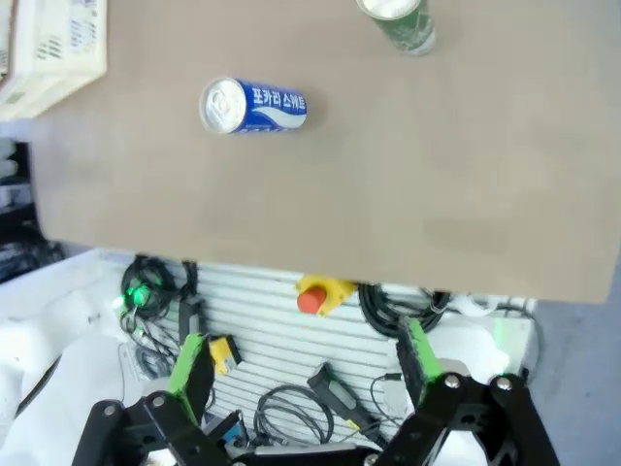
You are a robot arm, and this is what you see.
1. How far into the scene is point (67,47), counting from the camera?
41.8 cm
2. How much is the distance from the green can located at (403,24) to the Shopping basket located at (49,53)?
54.2 cm
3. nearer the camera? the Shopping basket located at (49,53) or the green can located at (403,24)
The green can
